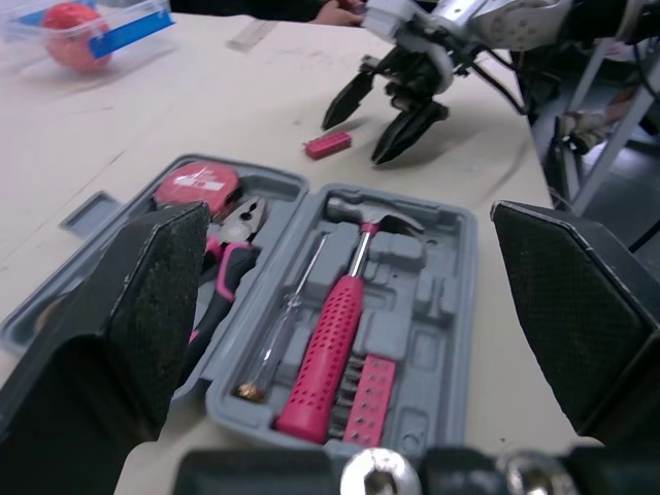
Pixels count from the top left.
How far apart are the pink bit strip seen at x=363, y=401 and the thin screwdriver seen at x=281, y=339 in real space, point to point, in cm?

6 centimeters

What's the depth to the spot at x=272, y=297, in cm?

24 centimeters

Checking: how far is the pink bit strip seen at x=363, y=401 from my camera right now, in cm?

19 centimeters

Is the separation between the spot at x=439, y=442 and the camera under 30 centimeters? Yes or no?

yes

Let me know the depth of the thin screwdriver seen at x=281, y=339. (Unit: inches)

9 inches

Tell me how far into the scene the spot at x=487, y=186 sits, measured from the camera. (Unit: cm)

34 centimeters

